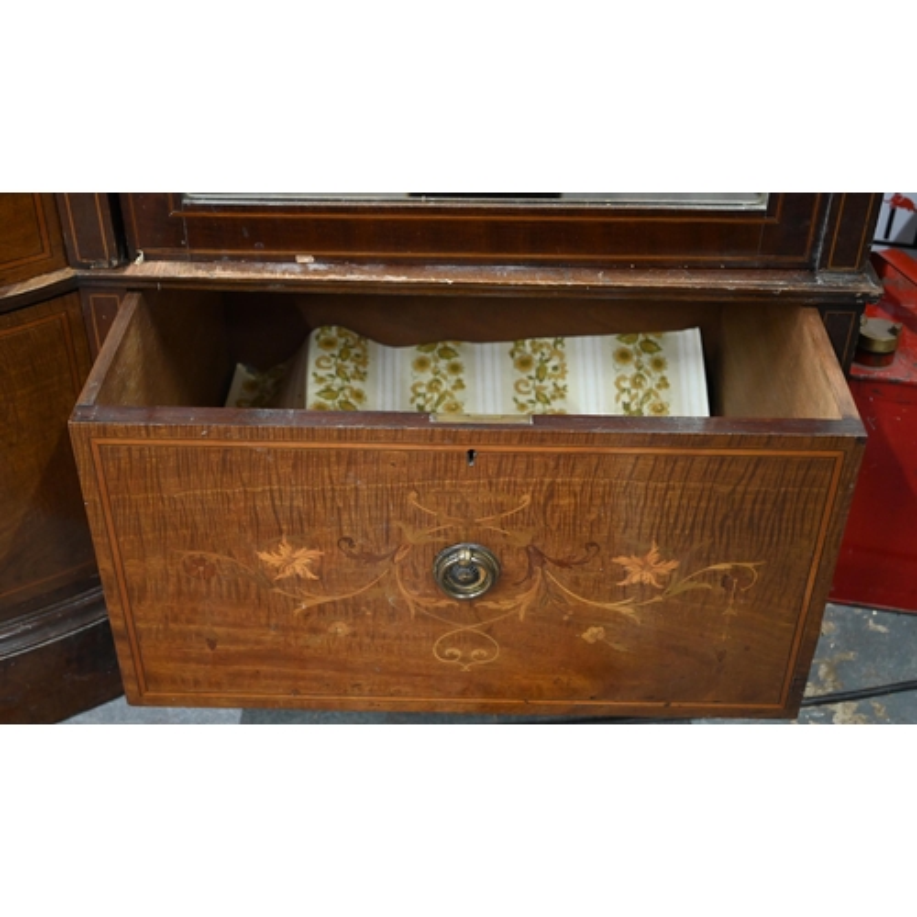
camera to the open drawer opening at 279,329 distance pls
Report lengths in cm. Format: JSON
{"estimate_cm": 161}
What's the biggest dimension of the open drawer opening at 279,329 in cm? Format: JSON
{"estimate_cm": 59}
